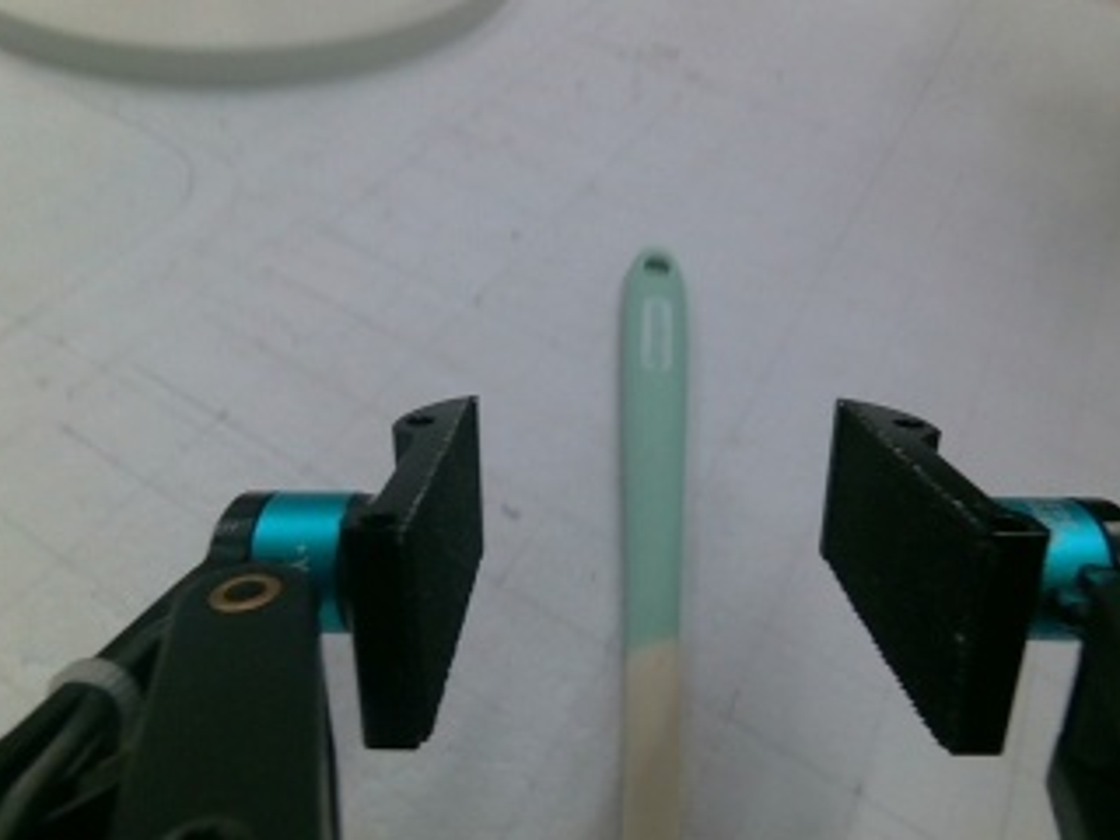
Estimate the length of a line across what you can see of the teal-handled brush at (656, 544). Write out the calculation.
Physical size ≈ 1.3 cm
Endpoints: (621, 544), (684, 544)
Size in the image = 684 - 621 = 63 px
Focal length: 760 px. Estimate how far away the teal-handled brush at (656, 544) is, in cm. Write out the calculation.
Depth = focal length · physical size / size in the image = 760 · 1.3 / 63 = 15.7 cm
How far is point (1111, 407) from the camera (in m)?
0.189
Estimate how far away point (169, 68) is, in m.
0.230
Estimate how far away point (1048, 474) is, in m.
0.174
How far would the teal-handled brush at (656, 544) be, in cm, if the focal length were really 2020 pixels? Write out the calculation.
Depth = focal length · physical size / size in the image = 2020 · 1.3 / 63 = 41.7 cm
